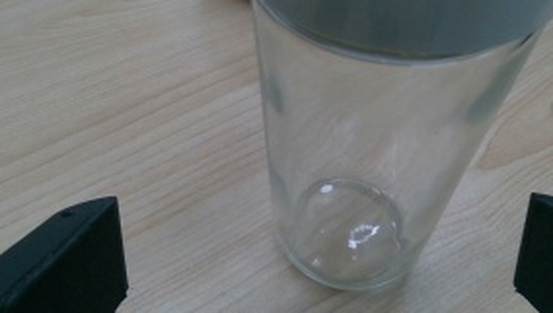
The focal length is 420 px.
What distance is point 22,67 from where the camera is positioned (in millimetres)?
252

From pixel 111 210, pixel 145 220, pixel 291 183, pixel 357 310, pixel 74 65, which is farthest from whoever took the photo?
pixel 74 65

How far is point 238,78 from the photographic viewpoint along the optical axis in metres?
0.239

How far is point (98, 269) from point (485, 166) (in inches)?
6.95

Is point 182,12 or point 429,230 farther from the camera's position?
point 182,12

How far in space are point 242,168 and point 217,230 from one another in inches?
1.36

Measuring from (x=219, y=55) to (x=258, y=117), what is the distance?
0.056 meters

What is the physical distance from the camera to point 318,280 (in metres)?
0.156

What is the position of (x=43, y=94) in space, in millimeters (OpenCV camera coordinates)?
(-130, -35, 237)

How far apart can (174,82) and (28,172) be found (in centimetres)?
8.8

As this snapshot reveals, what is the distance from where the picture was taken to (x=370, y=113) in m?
0.096

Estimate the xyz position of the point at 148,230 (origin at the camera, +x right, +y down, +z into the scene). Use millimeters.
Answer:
(-55, 32, 180)

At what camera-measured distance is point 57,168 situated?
203 mm

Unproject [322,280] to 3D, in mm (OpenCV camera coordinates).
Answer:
(17, 47, 155)

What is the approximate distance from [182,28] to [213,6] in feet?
0.092

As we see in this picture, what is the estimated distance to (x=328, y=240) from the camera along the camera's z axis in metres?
0.136

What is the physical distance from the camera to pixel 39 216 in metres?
0.187

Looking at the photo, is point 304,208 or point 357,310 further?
point 357,310

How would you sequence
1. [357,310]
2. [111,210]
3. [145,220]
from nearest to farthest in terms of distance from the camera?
[111,210]
[357,310]
[145,220]

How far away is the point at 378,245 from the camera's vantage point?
133 millimetres

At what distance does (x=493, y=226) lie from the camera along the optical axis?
17.7 centimetres

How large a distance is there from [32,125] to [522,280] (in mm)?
229

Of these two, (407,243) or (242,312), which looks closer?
(407,243)
